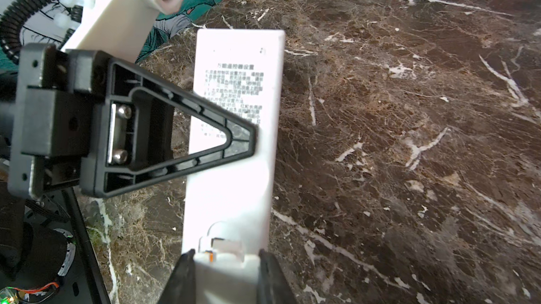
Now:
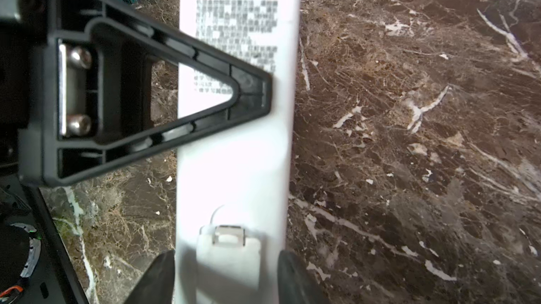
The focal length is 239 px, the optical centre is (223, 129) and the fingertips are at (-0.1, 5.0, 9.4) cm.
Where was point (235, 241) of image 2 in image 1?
[234, 258]
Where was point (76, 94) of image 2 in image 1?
[119, 135]
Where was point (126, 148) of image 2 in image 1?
[150, 174]
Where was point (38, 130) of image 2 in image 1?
[94, 158]
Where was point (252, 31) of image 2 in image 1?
[244, 93]
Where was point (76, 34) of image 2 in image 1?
[123, 97]
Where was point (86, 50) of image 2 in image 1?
[128, 107]
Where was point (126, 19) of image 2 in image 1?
[155, 86]
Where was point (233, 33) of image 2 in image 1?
[230, 94]
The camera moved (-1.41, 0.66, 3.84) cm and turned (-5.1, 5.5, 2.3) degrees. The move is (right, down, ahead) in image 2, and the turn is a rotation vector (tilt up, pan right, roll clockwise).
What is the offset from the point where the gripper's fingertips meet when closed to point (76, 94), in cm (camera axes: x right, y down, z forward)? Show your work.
Match in image 1: (119, 135)
Lens distortion: small, but non-square pixels can throw off triangulation
Depth by eye: about 8.3 cm
Right of the camera = (x - centre x) * depth / focal length = (76 - 223) * 8.3 / 239 = -5.1 cm
Down from the camera = (y - centre y) * depth / focal length = (94 - 129) * 8.3 / 239 = -1.2 cm
From the fingertips = (right, down, depth) - fingertips = (-5.1, -1.2, 8.3) - (-0.1, 5.0, 9.4) = (-5.0, -6.2, -1.1) cm
Between the fingers? no
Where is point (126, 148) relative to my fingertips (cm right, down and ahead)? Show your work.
Match in image 1: (150, 174)
Lens distortion: small
With the camera's turn undone = (150, 174) rotated by (5.1, -5.5, -2.3) degrees = (127, 157)
Disparity in y = 157 - 148 = 9 px, too small to triangulate
Depth by eye: about 8.7 cm
Right of the camera = (x - centre x) * depth / focal length = (126 - 223) * 8.7 / 239 = -3.5 cm
Down from the camera = (y - centre y) * depth / focal length = (148 - 129) * 8.7 / 239 = 0.7 cm
From the fingertips = (right, down, depth) - fingertips = (-3.5, 0.7, 8.7) - (-0.1, 5.0, 9.4) = (-3.4, -4.3, -0.7) cm
Between the fingers? no
